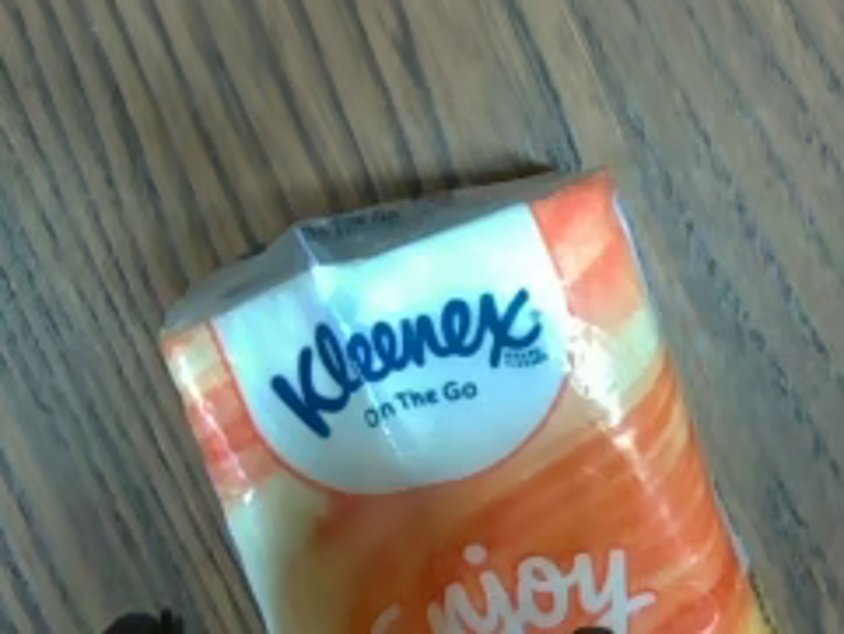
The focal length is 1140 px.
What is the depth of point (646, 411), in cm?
11.8
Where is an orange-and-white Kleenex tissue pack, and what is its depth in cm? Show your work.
Position in the image: (422, 369)
Edges: (267, 618), (702, 463)
Span in pixels = sqrt((702 - 267)^2 + (618 - 463)^2) = 462 px
Actual span ≈ 4.8 cm
Distance from the camera = focal length * actual span / span in pixels = 1140 * 4.8 / 462 = 11.8 cm
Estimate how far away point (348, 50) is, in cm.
14.0
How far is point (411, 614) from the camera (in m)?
0.116
